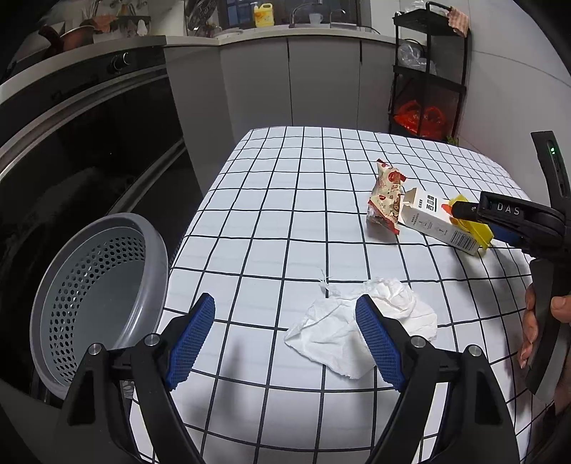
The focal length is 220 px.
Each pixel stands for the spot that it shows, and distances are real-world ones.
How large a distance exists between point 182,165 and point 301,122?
0.70 meters

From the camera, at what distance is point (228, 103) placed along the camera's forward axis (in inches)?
39.92

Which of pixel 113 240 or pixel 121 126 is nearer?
pixel 113 240

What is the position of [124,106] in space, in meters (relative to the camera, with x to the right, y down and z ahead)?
(-0.414, -0.342, 0.367)

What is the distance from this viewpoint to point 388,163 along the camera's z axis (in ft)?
1.09

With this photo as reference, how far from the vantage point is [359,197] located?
10.65 inches

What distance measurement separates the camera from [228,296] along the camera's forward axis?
7.25 inches

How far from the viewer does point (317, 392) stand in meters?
0.12

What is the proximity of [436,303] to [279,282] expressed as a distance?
14.9 cm

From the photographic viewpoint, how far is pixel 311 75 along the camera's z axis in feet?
2.86

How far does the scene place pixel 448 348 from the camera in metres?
0.13

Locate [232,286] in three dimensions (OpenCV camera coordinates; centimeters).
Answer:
(-4.9, 4.3, 19.1)

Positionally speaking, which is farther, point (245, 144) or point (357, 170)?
point (245, 144)

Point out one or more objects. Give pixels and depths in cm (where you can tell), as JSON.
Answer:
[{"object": "black rack", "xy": [425, 73]}, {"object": "checked tablecloth", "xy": [286, 214], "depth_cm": 25.5}, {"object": "crumpled white tissue", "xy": [339, 336], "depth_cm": 15.0}, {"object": "grey perforated bin", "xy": [96, 303]}, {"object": "yellow-rimmed clear lid", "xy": [471, 225]}]

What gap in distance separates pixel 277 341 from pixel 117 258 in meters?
0.31

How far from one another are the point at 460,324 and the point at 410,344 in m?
0.14

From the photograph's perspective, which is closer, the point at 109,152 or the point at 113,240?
the point at 113,240

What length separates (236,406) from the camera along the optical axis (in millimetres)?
119
